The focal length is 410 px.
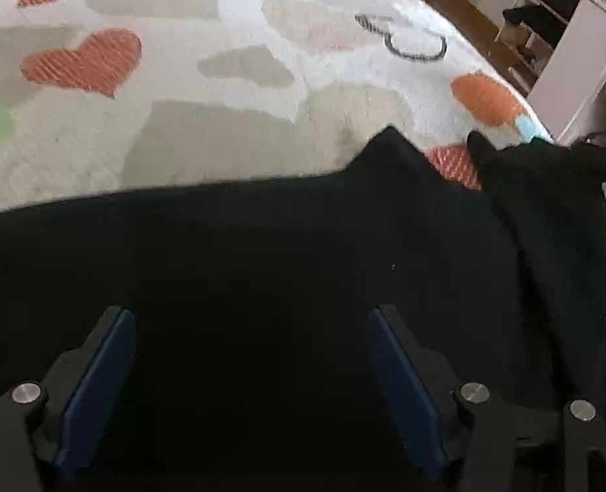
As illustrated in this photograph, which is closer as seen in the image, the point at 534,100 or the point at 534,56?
the point at 534,100

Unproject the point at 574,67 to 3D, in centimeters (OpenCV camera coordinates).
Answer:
(106.9, -63.2, 118.4)

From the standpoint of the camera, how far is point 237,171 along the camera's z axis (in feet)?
0.68

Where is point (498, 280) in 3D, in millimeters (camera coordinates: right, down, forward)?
(102, 20, 193)

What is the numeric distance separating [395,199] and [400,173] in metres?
0.02

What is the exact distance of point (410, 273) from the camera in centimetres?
18.0

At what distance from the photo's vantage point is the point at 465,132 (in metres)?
0.29

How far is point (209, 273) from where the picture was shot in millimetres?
149

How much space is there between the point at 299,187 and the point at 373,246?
0.147 feet

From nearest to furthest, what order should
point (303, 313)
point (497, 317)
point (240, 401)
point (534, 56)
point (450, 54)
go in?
point (240, 401)
point (303, 313)
point (497, 317)
point (450, 54)
point (534, 56)

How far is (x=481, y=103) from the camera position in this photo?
1.057 feet

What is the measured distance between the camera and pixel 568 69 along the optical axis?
1217 mm

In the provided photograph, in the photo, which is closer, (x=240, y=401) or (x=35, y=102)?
(x=240, y=401)

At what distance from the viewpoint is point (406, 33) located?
1.256 feet

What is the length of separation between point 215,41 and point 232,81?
59 millimetres

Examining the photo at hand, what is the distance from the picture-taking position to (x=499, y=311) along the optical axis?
0.603 feet

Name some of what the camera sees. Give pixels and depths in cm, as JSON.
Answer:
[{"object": "black pants", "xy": [206, 275], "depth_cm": 14.8}]

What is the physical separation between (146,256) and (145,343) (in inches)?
1.33
